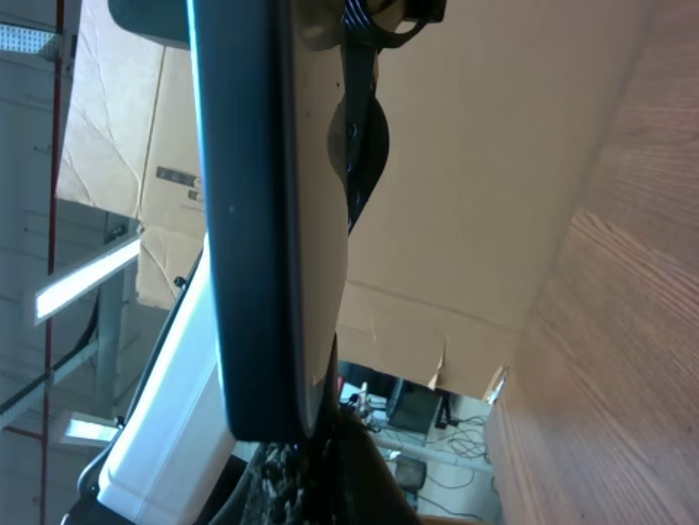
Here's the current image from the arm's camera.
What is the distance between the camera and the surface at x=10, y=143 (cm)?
around 286.1 cm

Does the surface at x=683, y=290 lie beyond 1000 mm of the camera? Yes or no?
no

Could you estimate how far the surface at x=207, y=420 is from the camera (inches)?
around 9.1 in

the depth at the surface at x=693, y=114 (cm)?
around 50.5 cm

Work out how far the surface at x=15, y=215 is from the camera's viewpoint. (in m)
around 3.034 m

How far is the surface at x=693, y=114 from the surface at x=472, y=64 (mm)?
around 281 mm

